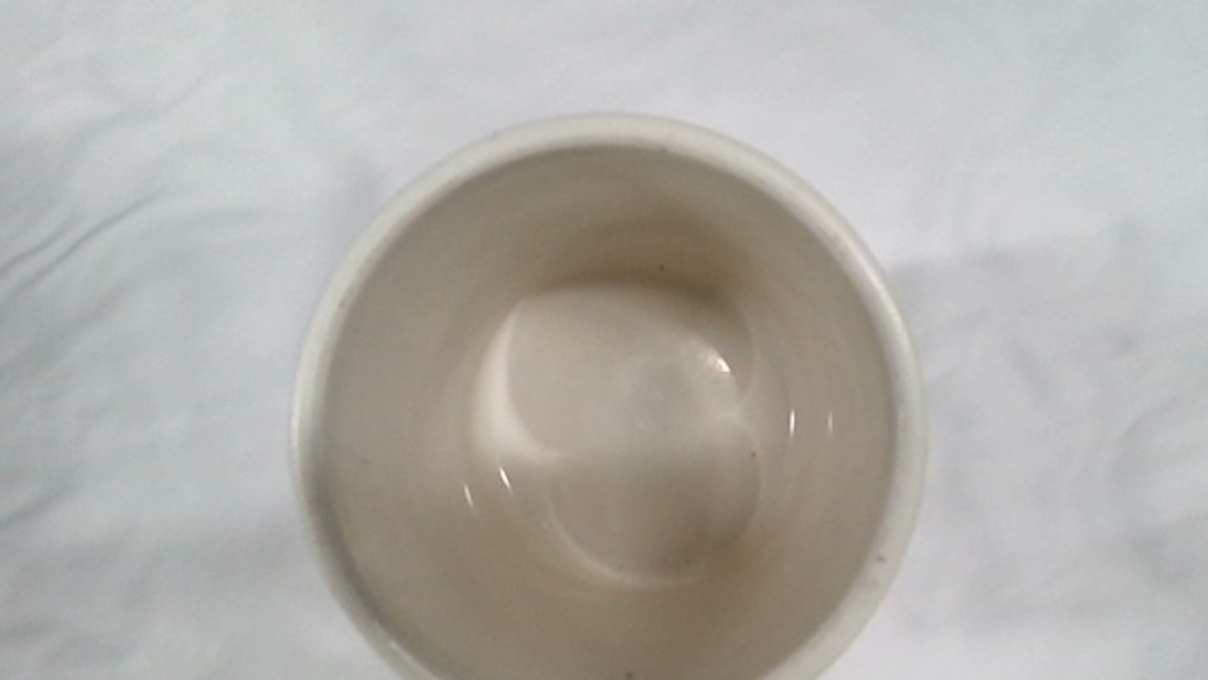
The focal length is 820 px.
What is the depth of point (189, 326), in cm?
31.2
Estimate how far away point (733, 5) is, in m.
0.282
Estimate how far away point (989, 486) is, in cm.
28.1
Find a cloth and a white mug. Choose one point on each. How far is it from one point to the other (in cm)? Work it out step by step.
Cloth: at (1071, 110), depth ~ 27.2 cm
White mug: at (607, 417), depth ~ 19.7 cm
Offset across the image ~ 18.0 cm
Depth offset = 27.2 - 19.7 = 7.5 cm
Distance = sqrt(offset across the image**2 + depth offset**2) = sqrt(18.0**2 + 7.5**2) = 19.5 cm
